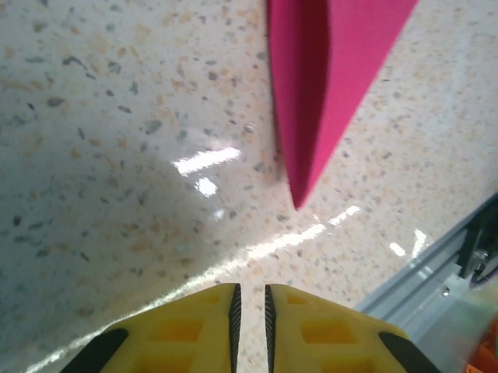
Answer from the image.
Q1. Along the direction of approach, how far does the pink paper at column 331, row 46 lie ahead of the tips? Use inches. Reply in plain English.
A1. The approach-axis offset between the TCP and the pink paper at column 331, row 46 is 1.0 inches.

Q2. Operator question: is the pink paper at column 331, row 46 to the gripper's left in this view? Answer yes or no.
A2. no

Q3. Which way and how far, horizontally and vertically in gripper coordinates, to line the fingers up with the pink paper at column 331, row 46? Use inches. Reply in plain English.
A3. To center the pink paper at column 331, row 46 on the tool axis, the gripper moves 0.8 inches to the right and 2.7 inches up.

